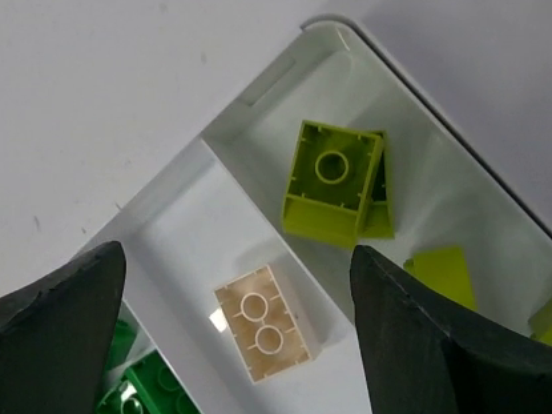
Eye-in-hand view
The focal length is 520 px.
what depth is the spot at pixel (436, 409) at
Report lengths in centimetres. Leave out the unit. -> 7.8
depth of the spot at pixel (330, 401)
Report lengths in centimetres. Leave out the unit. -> 25.3
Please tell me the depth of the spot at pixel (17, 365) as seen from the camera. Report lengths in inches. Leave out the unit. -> 3.3
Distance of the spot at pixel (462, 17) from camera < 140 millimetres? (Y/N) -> N.
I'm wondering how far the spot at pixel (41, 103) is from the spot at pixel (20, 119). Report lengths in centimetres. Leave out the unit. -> 1.8
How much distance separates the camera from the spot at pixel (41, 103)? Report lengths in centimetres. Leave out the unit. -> 30.9
